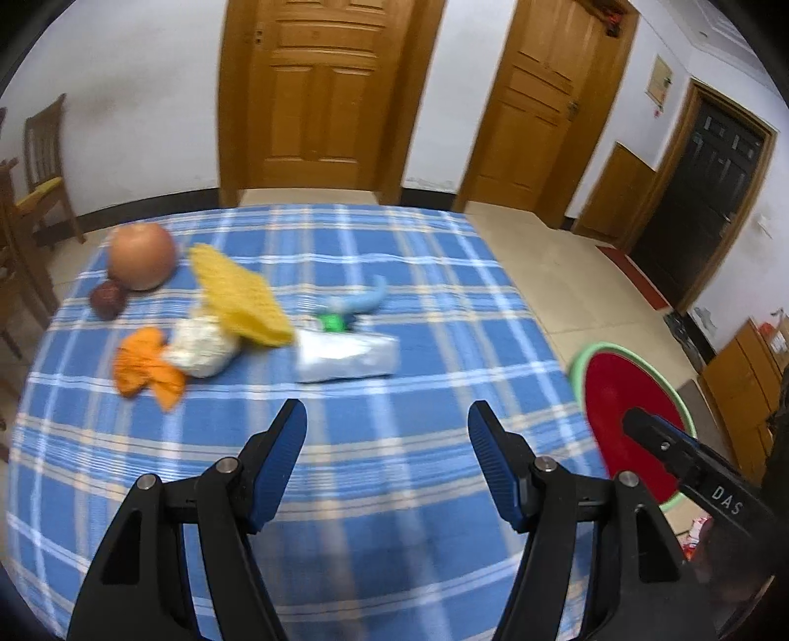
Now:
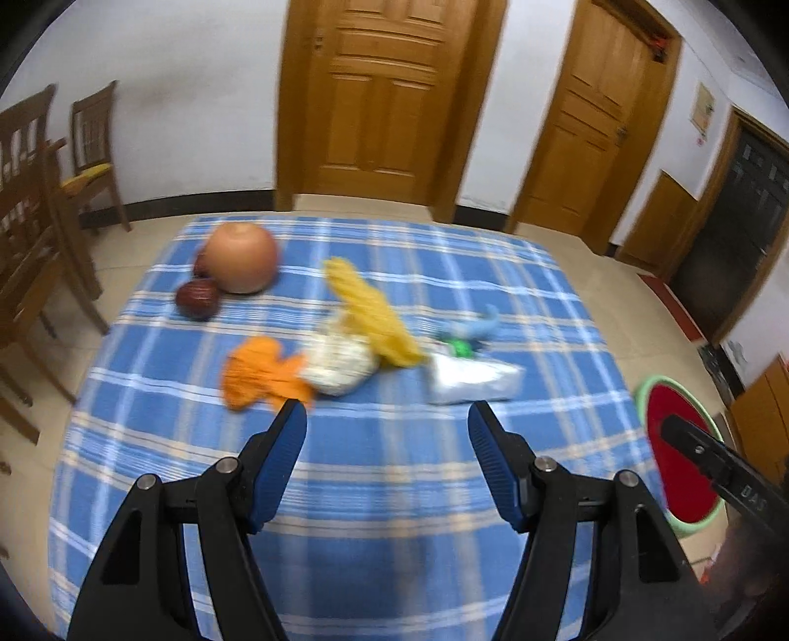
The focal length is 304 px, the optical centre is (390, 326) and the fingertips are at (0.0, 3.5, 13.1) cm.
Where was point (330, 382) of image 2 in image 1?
[186, 363]
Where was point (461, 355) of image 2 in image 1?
[331, 330]
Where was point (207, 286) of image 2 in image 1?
[111, 287]
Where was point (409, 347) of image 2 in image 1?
[271, 326]
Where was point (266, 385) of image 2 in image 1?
[147, 372]
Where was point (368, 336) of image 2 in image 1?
[217, 316]
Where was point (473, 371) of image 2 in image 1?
[339, 345]
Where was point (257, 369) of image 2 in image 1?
[140, 357]
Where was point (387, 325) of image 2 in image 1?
[232, 303]
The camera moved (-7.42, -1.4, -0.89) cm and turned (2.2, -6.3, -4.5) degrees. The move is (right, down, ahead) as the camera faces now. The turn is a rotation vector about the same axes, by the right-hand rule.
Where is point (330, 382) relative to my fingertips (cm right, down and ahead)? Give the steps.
Match in image 1: (186, 363)
Lens distortion: too large to triangulate
Estimated depth ≈ 18.1 cm
Right of the camera = (x − centre x) × depth ÷ focal length = (330 − 390) × 18.1 ÷ 304 = -3.6 cm
Down from the camera = (y − centre y) × depth ÷ focal length = (382 − 326) × 18.1 ÷ 304 = 3.3 cm
From the fingertips = (right, down, depth) − fingertips = (-3.6, 3.3, 18.1) − (0.0, 3.5, 13.1) = (-3.6, -0.2, 5.0) cm
Between the fingers? no
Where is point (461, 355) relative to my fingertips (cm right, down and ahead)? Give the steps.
Match in image 1: (331, 330)
Lens distortion: small
Without the rotation = (331, 330) rotated by (-2.2, 6.3, 4.5) degrees = (364, 338)
Shift in x = 364 − 461 = -97 px
Pixels from centre = 364 − 390 = -26 px
Depth = (focal length × move right − pixels from centre × move ahead) ÷ shift = (304 × (-7.42) − (-26) × (-0.89)) ÷ (-97) = (-2255.68 − 23.14) ÷ (-97) = -2278.82 ÷ (-97) = 23.5 cm
Right of the camera = (x − centre x) × depth ÷ focal length = (461 − 390) × 23.5 ÷ 304 = 5.5 cm
Down from the camera = (y − centre y) × depth ÷ focal length = (355 − 326) × 23.5 ÷ 304 = 2.2 cm
From the fingertips = (right, down, depth) − fingertips = (5.5, 2.2, 23.5) − (0.0, 3.5, 13.1) = (5.5, -1.3, 10.4) cm
Between the fingers? no
